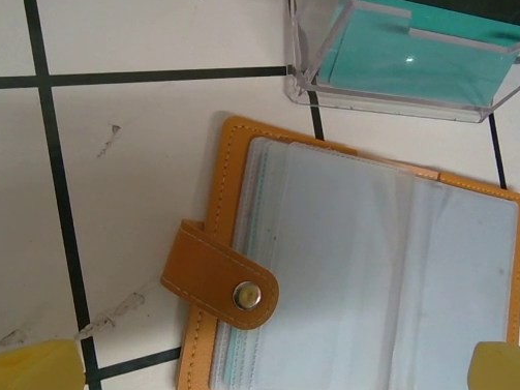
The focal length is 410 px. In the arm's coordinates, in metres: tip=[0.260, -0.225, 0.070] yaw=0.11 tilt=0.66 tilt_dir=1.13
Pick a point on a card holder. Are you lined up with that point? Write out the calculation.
Card holder: at (355, 272)
Where the gripper would land if it went straight down: (225, 327)
Error right in the picture ~ 0.054 m
Error up in the picture ~ 0.016 m
Picture right, in the arm's axes = (cos(yaw), sin(yaw)) = (cos(0.11), sin(0.11)) = (0.994, 0.110)
Picture up, in the arm's axes = (-sin(yaw), cos(yaw)) = (-0.110, 0.994)
Move = error right * picture right + error up * picture up = 0.054 * (0.994, 0.110) + 0.016 * (-0.110, 0.994) = (0.052, 0.022) m
New position = tip + move = (0.260, -0.225) + (0.052, 0.022) = (0.312, -0.203) m
Length of the move = sqrt(0.052**2 + 0.022**2) = 0.056 m
Lined up (within 0.02 m)? 0.056 >= 0.02, so no
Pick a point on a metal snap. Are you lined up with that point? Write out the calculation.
Metal snap: at (246, 294)
Where the gripper would land if it went straight down: (225, 327)
Error right in the picture ~ 0.006 m
Error up in the picture ~ 0.011 m
Picture right, in the arm's axes = (cos(yaw), sin(yaw)) = (cos(0.11), sin(0.11)) = (0.994, 0.110)
Picture up, in the arm's axes = (-sin(yaw), cos(yaw)) = (-0.110, 0.994)
Move = error right * picture right + error up * picture up = 0.006 * (0.994, 0.110) + 0.011 * (-0.110, 0.994) = (0.005, 0.012) m
New position = tip + move = (0.260, -0.225) + (0.005, 0.012) = (0.265, -0.213) m
Length of the move = sqrt(0.005**2 + 0.012**2) = 0.013 m
Lined up (within 0.02 m)? 0.013 < 0.02, so yes
